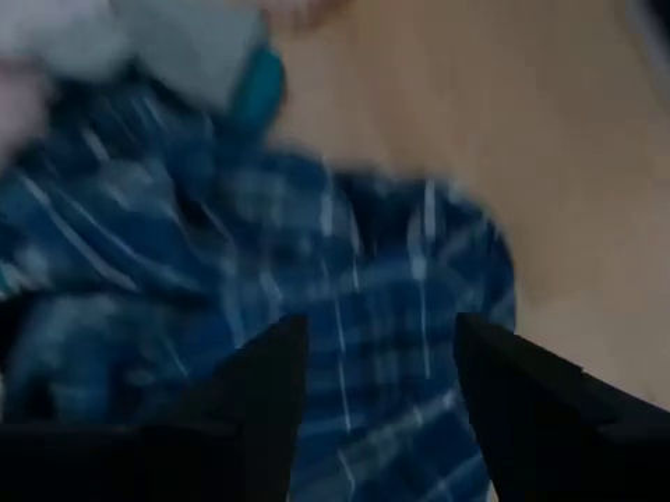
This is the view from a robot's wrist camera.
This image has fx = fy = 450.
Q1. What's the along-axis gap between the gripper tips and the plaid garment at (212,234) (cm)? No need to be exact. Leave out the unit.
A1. 15

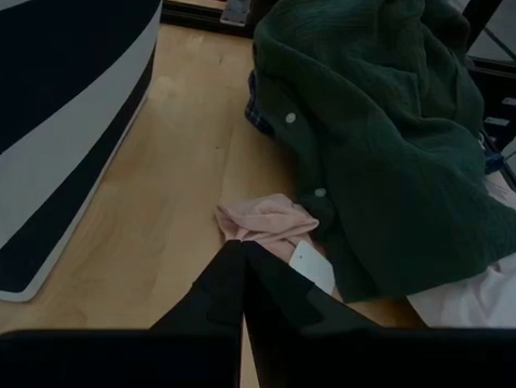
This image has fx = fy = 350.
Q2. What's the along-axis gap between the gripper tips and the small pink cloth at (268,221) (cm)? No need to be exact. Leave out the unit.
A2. 20

